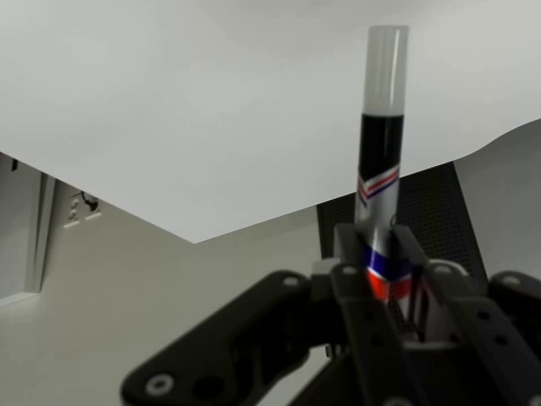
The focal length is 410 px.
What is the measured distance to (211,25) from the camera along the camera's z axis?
36.1 centimetres

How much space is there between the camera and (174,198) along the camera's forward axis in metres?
0.62

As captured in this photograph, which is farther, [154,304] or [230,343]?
[154,304]

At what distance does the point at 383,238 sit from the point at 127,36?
31.4 cm

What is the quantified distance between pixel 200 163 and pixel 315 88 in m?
0.19

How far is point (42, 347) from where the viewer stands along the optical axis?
135.9cm

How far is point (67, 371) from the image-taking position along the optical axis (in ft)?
4.20

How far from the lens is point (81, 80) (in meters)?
0.41

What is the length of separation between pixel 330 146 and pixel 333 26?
0.575 feet

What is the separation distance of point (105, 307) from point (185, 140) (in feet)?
3.21

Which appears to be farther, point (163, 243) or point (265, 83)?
point (163, 243)

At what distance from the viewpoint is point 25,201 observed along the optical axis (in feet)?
5.14

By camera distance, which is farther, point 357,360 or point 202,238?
point 202,238

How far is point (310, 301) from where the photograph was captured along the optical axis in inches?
4.71

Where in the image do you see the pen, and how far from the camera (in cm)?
(380,149), 14.5 cm

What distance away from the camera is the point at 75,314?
134.5 centimetres

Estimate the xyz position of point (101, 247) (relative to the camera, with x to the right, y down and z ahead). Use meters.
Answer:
(-0.550, 0.147, 1.394)

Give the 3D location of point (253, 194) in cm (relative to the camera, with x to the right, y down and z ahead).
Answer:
(-2.5, -1.3, 61.3)
